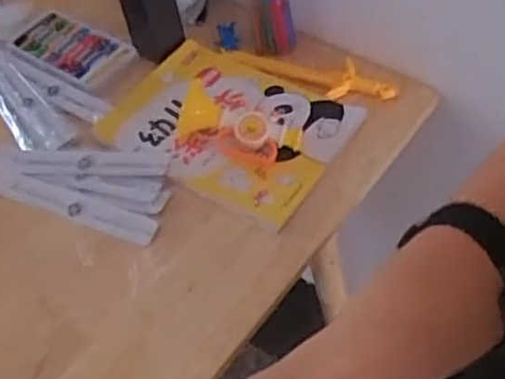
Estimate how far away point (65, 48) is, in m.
0.901
